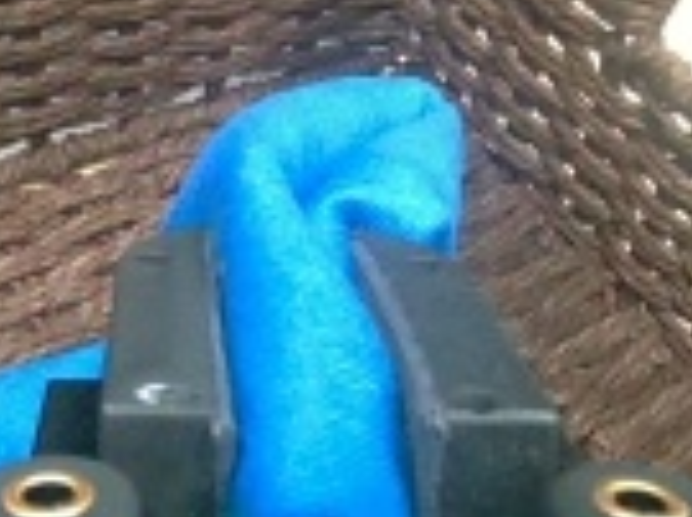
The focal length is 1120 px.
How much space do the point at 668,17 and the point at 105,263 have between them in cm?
14.1

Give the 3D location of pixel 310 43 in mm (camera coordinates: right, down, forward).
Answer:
(-11, -61, 318)

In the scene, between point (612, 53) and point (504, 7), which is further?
point (504, 7)

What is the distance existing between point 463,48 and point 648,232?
0.237ft

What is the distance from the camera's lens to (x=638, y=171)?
272 millimetres

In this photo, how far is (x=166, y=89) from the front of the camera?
30.2 centimetres

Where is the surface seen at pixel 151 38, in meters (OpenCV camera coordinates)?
(-0.051, -0.057, 0.285)

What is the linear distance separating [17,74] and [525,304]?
0.461ft

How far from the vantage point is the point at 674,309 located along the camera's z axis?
0.917 ft

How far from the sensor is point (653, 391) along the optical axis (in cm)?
27.9

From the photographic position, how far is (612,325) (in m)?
0.29

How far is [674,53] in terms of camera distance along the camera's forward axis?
0.825 feet

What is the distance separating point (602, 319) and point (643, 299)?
1.1cm

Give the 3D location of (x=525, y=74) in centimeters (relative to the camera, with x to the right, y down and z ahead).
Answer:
(4.4, -4.7, 29.1)

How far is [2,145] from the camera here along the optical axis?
283 millimetres

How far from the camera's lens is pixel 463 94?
1.038 feet

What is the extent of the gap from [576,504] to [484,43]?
0.810ft

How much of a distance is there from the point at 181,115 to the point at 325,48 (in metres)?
0.05

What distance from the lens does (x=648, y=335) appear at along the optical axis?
0.941ft
